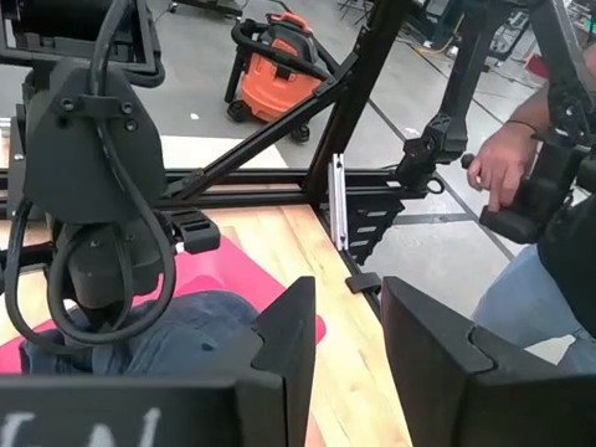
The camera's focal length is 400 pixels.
Is the spot at 540,291 more in the foreground than the spot at 471,257? (Y/N) Y.
Next: the spot at 4,25 or the spot at 472,221, which is closer to the camera? spot at 4,25
What depth would a depth sensor at the camera report for the spot at 401,275, in m? Leave out the unit. 1.94
